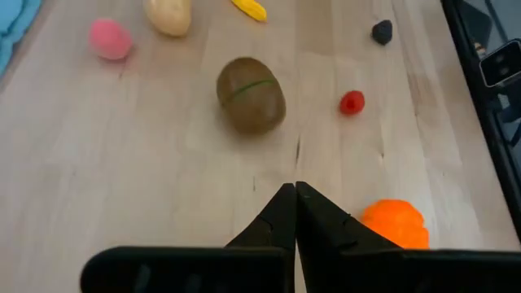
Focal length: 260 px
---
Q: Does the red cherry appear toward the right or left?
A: right
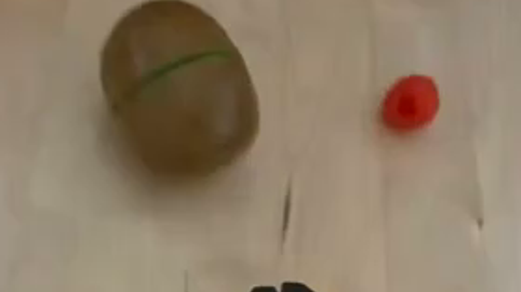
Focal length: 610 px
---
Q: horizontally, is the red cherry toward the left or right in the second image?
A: right
